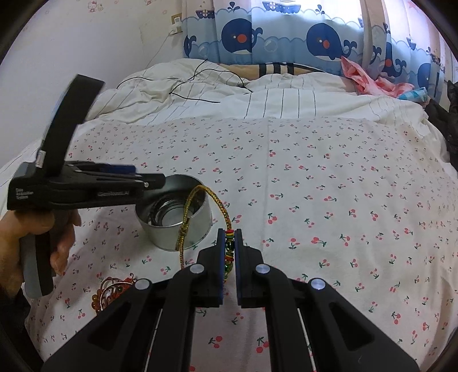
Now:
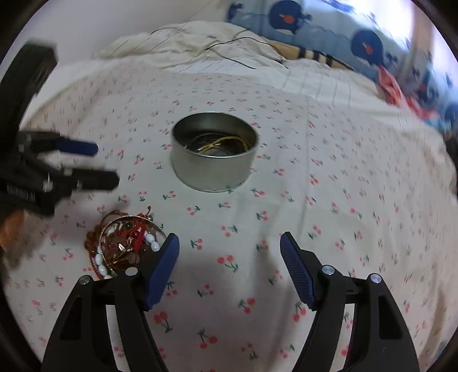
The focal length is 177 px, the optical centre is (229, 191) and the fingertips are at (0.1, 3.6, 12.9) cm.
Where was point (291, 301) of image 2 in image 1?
[253, 337]
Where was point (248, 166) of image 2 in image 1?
[208, 219]
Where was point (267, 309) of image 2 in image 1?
[233, 344]
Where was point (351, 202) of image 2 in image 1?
[314, 231]
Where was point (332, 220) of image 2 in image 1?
[291, 257]
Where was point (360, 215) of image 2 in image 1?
[324, 243]
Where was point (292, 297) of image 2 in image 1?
[254, 333]
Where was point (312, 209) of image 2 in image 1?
[268, 251]
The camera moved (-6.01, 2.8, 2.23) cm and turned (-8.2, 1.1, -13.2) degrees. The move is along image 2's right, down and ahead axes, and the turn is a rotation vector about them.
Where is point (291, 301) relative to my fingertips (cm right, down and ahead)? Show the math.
In image 1: (253, 337)
Lens distortion: too large to triangulate
Depth ≈ 11.8 cm
Right of the camera ≈ 5.1 cm
Down from the camera ≈ 9.0 cm
From the fingertips = (right, down, depth) − fingertips = (5.1, 9.0, 11.8) − (0.1, 3.6, 12.9) = (5.0, 5.4, -1.1) cm
Between the fingers? no
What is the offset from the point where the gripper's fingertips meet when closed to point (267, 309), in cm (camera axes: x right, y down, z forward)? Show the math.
In image 1: (233, 344)
Lens distortion: too large to triangulate
Depth ≈ 11.4 cm
Right of the camera ≈ 3.0 cm
Down from the camera ≈ 9.3 cm
From the fingertips = (right, down, depth) − fingertips = (3.0, 9.3, 11.4) − (0.1, 3.6, 12.9) = (2.9, 5.7, -1.5) cm
Between the fingers? no
